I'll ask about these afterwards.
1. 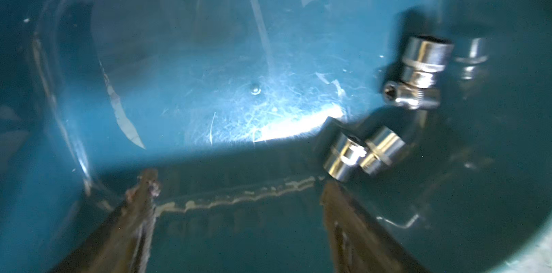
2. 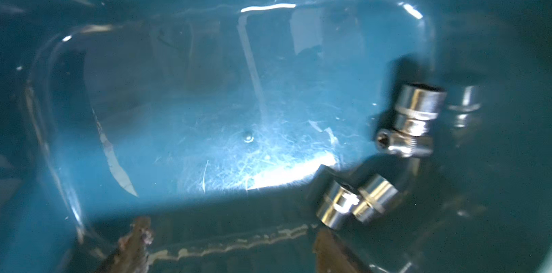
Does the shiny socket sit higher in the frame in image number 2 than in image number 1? no
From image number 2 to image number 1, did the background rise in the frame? yes
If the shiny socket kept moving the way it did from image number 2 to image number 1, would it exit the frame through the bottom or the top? the top
